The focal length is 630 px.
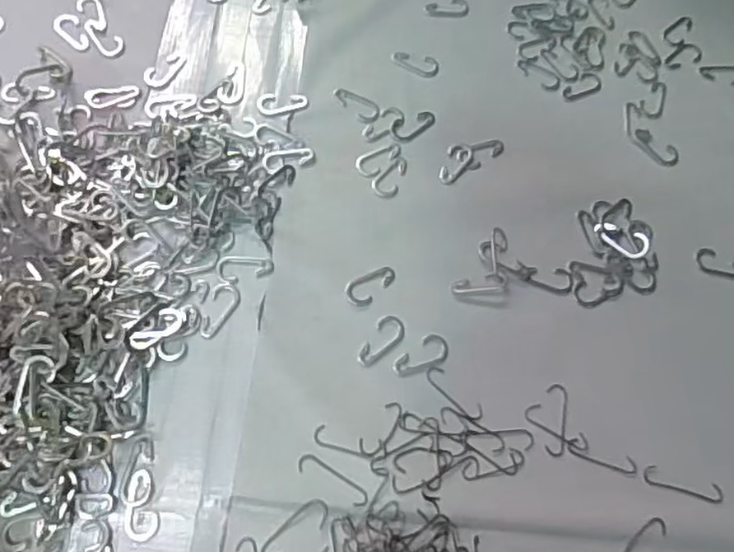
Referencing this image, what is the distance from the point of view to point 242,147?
0.44 meters

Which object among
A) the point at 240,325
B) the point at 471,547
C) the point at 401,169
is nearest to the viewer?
the point at 471,547

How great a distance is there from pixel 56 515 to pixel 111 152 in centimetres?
23.2

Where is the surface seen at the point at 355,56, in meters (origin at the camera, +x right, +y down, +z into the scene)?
(-0.009, -0.169, 0.482)

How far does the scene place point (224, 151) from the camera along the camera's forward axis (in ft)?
1.42

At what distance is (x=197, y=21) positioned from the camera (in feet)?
1.57

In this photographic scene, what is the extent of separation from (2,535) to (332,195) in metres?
0.28

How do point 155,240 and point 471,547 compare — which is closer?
point 471,547

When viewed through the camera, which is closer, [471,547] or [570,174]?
[471,547]

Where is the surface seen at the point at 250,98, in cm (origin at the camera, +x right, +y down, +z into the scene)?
(-8.6, -13.1, 45.8)

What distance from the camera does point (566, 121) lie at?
1.568 ft

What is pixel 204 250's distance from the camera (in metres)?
0.41

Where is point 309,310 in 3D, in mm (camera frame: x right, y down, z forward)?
(-36, 22, 400)

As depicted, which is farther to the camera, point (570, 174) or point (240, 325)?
point (570, 174)

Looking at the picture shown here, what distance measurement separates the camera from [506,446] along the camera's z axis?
15.01 inches

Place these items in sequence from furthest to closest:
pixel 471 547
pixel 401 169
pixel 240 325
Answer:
pixel 401 169 > pixel 240 325 > pixel 471 547

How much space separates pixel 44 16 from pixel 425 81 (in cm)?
29.7

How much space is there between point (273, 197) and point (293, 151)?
4.0cm

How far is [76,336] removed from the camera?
365 mm

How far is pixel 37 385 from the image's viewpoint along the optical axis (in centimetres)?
34.1

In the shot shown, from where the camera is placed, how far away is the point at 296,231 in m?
0.42

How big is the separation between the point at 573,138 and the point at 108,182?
335 millimetres

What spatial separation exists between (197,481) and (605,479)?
23.8 centimetres
